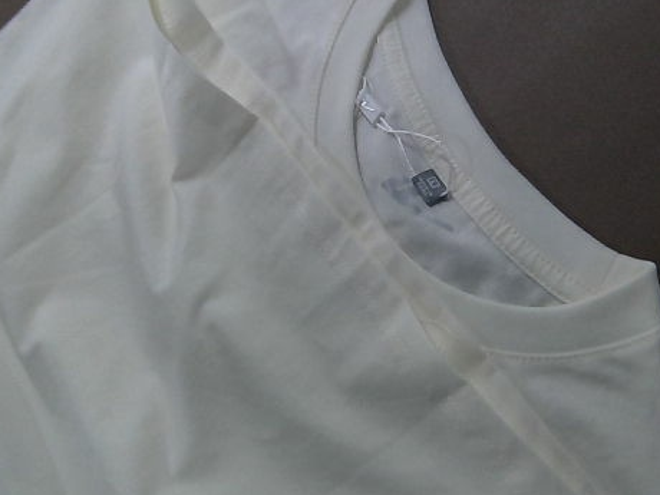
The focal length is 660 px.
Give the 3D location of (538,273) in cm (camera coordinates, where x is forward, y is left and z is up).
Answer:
(27.5, -8.8, -1.1)

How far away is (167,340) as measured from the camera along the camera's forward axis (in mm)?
348

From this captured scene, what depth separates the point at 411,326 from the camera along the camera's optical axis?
295 mm

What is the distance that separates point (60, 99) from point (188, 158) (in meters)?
0.109

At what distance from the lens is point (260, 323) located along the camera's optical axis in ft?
1.072

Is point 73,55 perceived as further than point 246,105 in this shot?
Yes

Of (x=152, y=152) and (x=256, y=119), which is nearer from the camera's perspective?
(x=256, y=119)

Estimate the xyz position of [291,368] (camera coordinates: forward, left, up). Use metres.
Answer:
(0.318, 0.018, -0.058)

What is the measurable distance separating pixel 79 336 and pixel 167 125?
12.6 centimetres

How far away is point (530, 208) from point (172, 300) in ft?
0.608

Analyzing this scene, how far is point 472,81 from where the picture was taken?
11.60 inches

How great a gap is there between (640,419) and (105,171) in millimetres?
297

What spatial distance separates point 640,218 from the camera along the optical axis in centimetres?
26.2

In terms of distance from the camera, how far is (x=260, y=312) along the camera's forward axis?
327 mm

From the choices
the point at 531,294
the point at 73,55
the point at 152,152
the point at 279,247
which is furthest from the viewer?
the point at 73,55

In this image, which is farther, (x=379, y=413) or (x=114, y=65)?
(x=114, y=65)

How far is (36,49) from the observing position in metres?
0.410

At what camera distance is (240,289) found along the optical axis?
0.333 metres

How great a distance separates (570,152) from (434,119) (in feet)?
0.201

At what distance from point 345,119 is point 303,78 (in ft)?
0.110

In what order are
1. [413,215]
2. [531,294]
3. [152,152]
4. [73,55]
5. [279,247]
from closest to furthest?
[531,294]
[413,215]
[279,247]
[152,152]
[73,55]

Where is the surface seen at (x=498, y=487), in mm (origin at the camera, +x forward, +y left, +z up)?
(274, -70, -100)

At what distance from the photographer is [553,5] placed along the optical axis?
282 millimetres
